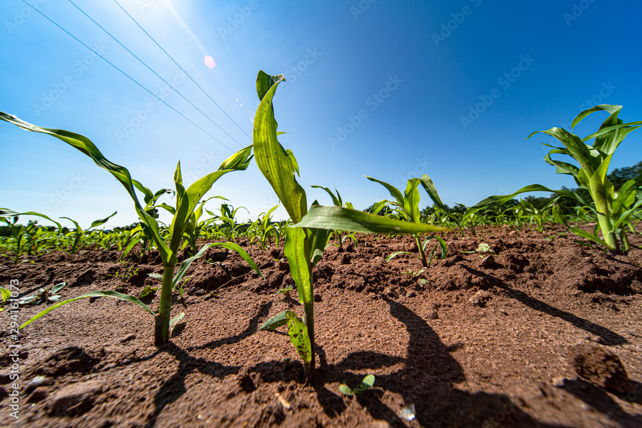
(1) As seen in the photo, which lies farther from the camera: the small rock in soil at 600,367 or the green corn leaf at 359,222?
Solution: the small rock in soil
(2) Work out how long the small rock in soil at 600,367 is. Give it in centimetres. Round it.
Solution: approx. 7 cm
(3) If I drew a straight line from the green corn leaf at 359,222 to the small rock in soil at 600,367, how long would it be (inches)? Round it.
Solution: approx. 11 in
